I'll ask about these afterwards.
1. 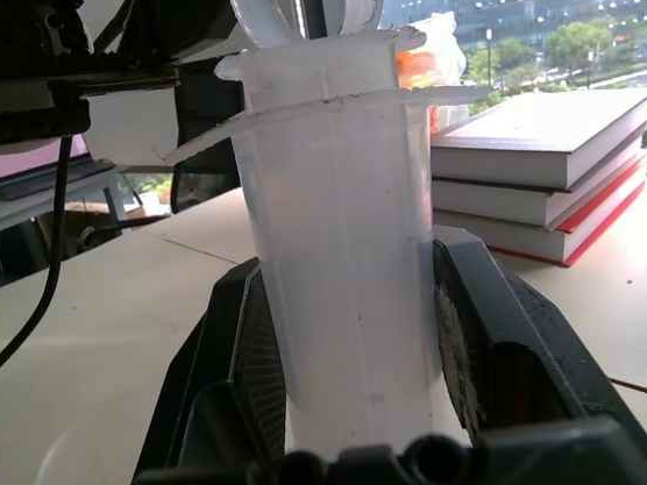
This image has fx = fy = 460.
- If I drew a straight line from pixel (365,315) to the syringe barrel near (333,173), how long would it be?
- The vector from pixel (365,315) to the syringe barrel near (333,173) has a length of 1.0 inches.
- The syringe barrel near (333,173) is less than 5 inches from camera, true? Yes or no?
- Yes.
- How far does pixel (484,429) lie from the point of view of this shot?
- Relative to the camera, pixel (484,429) sits at a depth of 2.6 inches.
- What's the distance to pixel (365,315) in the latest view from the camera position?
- Along the camera's viewing axis, pixel (365,315) in the latest view is 3.2 inches out.
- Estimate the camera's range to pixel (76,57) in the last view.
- Pixel (76,57) in the last view appears at a camera distance of 5.5 inches.
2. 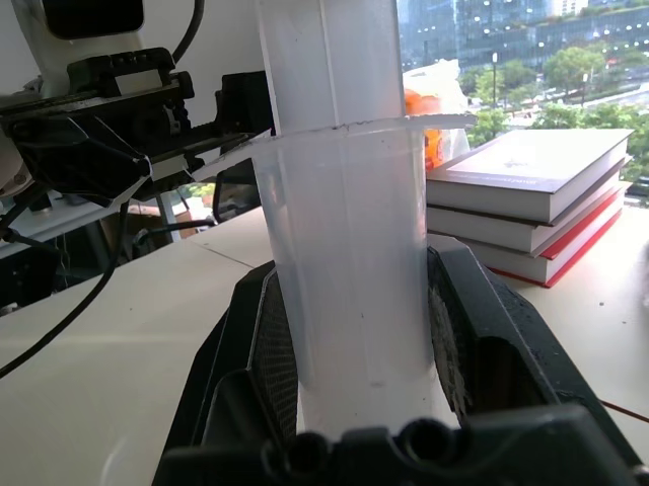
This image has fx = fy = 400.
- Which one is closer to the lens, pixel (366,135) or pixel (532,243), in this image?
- From the camera's viewpoint, the closer of pixel (366,135) and pixel (532,243) is pixel (366,135).
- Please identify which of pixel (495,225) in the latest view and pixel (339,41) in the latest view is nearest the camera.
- In the depth comparison of pixel (495,225) in the latest view and pixel (339,41) in the latest view, the closer one is pixel (339,41) in the latest view.
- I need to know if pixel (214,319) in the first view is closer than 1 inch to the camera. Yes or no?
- No.
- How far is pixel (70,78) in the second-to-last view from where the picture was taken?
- The picture puts pixel (70,78) in the second-to-last view at a depth of 5.5 inches.
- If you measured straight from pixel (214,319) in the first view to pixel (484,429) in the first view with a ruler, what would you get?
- Straight-line distance, pixel (214,319) in the first view to pixel (484,429) in the first view: 1.7 inches.
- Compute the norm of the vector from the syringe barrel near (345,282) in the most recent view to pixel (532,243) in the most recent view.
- Between the syringe barrel near (345,282) in the most recent view and pixel (532,243) in the most recent view, the distance is 13.1 inches.
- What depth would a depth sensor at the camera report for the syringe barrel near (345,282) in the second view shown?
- From where the picture was taken, the syringe barrel near (345,282) in the second view shown is about 3.2 inches away.
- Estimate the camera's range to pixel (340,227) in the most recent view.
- The picture puts pixel (340,227) in the most recent view at a depth of 3.1 inches.
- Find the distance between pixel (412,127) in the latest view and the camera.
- The range from the camera to pixel (412,127) in the latest view is 3.0 inches.
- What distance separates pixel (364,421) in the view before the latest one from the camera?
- From where the picture was taken, pixel (364,421) in the view before the latest one is about 3.6 inches away.
